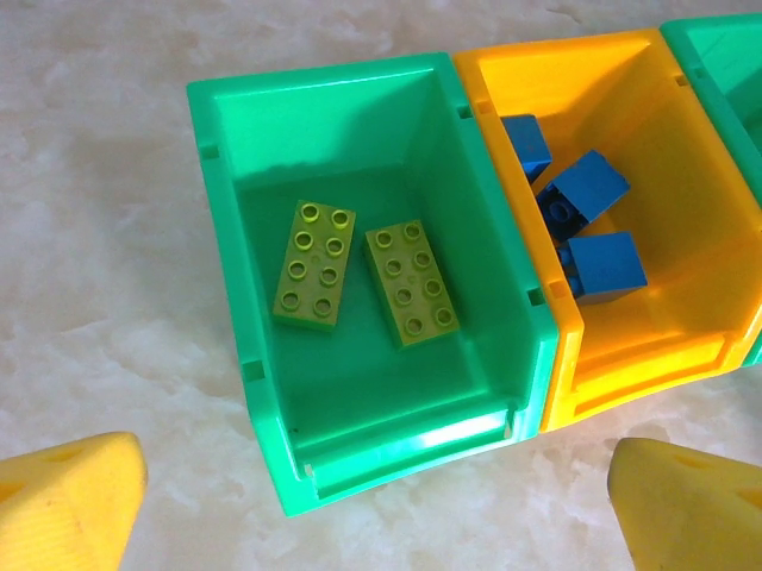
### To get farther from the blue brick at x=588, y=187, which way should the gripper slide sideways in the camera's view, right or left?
Left

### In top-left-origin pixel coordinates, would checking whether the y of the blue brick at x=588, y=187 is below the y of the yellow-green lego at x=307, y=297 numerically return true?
Yes

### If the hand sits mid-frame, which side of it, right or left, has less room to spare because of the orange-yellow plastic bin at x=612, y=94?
Right

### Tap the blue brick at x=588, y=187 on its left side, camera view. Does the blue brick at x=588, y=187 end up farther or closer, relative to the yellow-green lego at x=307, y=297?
Farther

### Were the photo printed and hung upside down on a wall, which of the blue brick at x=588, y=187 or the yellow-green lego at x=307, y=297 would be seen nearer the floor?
The blue brick

